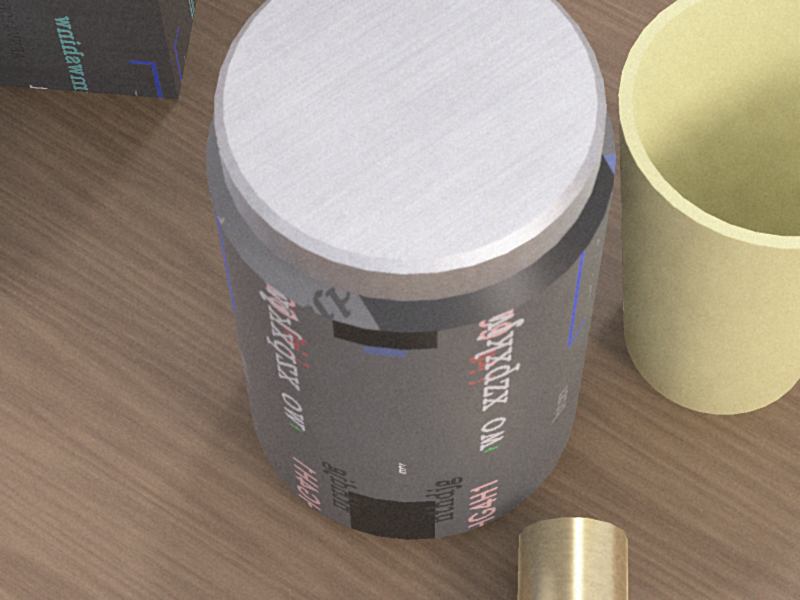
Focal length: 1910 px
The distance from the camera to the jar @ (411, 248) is fifteen inches.
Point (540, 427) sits eighteen inches from the camera.
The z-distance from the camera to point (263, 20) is sixteen inches.
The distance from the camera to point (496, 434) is seventeen inches.
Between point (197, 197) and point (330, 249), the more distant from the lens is point (197, 197).
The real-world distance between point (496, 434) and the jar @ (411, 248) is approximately three inches.
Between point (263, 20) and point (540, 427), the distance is five inches.
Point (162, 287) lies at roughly twenty-one inches from the camera.
